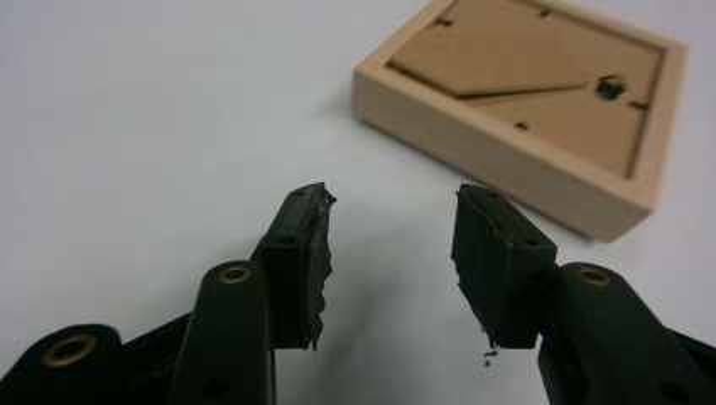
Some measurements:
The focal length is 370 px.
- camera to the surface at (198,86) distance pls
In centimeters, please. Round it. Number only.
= 18
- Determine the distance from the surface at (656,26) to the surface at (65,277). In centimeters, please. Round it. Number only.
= 36
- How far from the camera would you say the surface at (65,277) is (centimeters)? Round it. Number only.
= 13
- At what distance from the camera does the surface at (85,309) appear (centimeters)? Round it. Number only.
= 12
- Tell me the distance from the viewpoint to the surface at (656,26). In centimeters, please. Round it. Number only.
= 25
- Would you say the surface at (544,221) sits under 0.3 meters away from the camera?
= yes
